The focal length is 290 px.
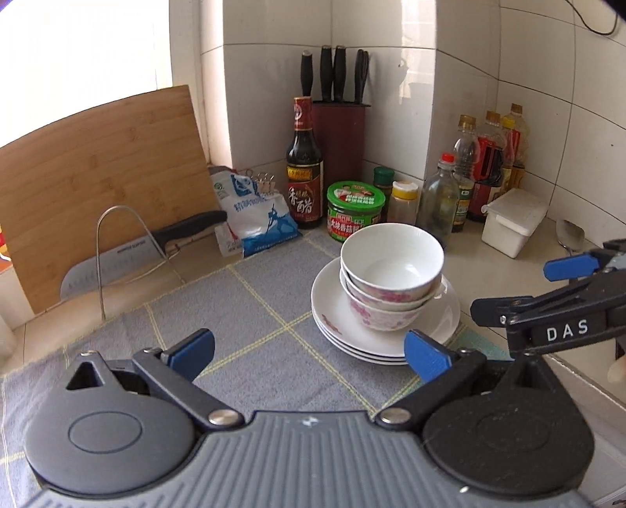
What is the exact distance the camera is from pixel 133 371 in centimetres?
8.1

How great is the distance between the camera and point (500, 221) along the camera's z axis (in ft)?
1.513

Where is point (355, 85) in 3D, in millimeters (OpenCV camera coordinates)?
(86, -333, 471)

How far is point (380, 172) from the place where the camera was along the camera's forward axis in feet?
1.710

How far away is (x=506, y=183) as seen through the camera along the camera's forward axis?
1.959 feet

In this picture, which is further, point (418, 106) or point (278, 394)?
point (418, 106)

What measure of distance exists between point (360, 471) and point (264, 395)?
0.269 metres

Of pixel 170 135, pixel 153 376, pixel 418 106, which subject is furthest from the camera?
pixel 418 106

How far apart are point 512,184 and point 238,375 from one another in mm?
783

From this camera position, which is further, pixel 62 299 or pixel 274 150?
pixel 274 150

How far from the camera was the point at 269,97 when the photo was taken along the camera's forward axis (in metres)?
0.495

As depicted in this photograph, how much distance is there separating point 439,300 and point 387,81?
41.0cm

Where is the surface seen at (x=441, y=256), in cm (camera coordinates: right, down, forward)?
(13.6, -0.7, 27.8)

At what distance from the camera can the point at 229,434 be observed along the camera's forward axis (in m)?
0.051

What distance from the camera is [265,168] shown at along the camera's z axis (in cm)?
56.9

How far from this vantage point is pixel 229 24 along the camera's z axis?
365 millimetres

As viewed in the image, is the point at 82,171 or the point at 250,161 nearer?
the point at 82,171

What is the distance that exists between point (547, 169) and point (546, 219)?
15.0 centimetres

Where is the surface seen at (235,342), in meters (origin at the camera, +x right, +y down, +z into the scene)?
(-0.090, 0.098, 0.341)

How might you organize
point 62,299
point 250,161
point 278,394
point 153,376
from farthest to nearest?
point 250,161 > point 62,299 > point 278,394 > point 153,376

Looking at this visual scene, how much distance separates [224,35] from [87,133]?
0.280m

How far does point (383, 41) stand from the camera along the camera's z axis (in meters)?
0.419

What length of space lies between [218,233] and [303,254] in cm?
15.4
